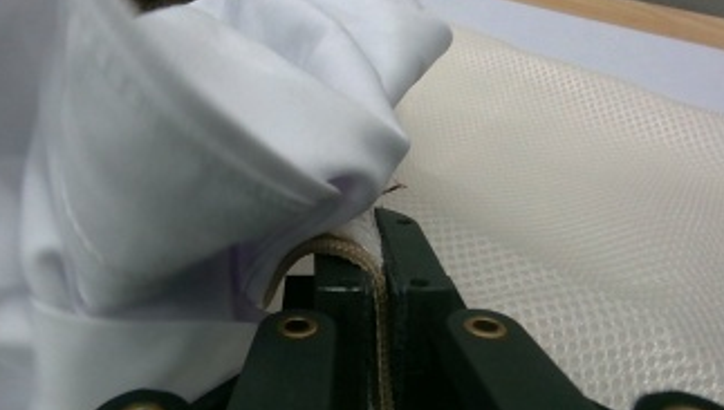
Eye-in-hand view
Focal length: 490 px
Query: Distance from pixel <131, 155> to pixel <682, 375> (cm)? Round it.
Result: 19
Query: Q: distance between pixel <377, 160> and pixel <173, 155> (cm)? Round it.
Result: 4
Query: Now determine: pixel <128, 117> or pixel <619, 312>, which is farther from the camera?
Result: pixel <619, 312>
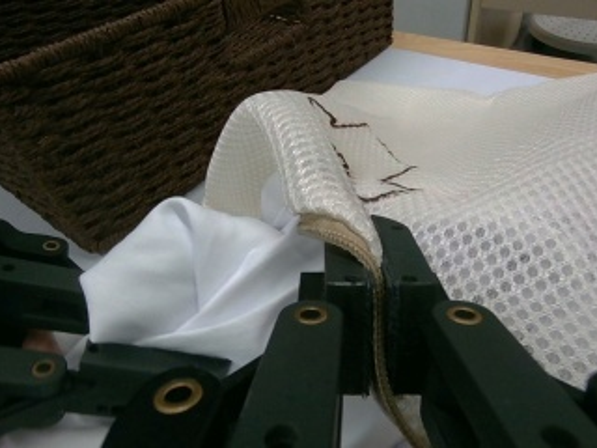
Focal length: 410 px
Query: Distance from pixel <308, 88> to pixel <435, 308> (cm)? Round it.
Result: 32
Query: Q: distance between pixel <45, 208> and pixel <579, 239> (cm)? Round it.
Result: 29
Query: Now determine: pixel <308, 88> or pixel <579, 239>, which is farther from the camera?
Result: pixel <308, 88>
